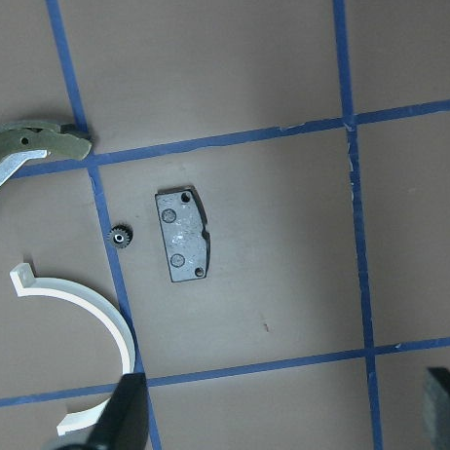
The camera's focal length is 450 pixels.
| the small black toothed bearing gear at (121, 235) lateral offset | 13 cm to the left |
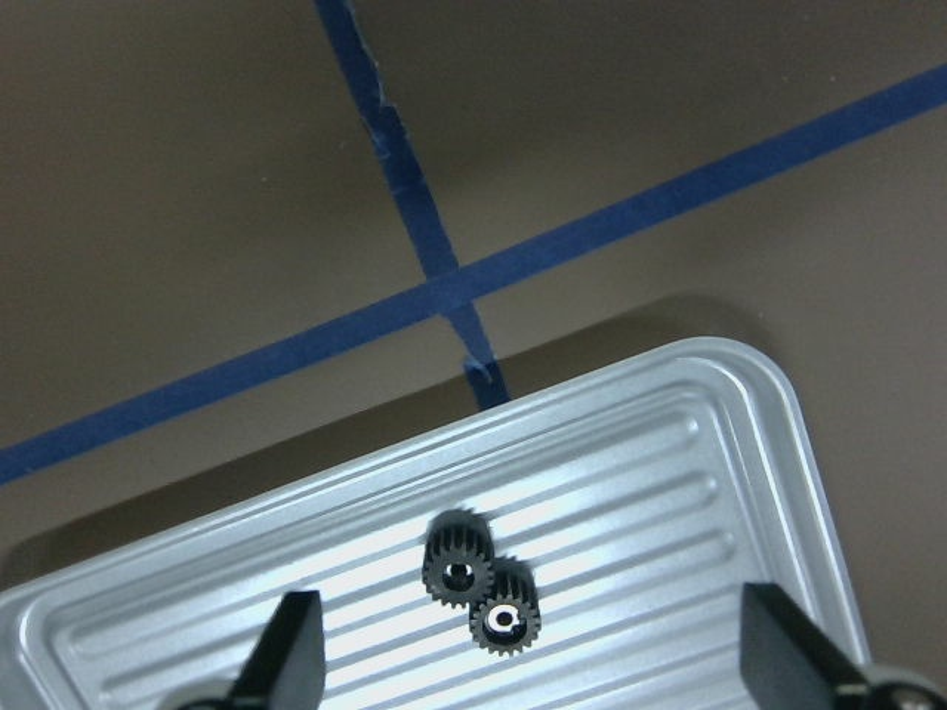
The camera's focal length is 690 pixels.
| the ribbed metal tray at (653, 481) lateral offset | 4 cm to the right |
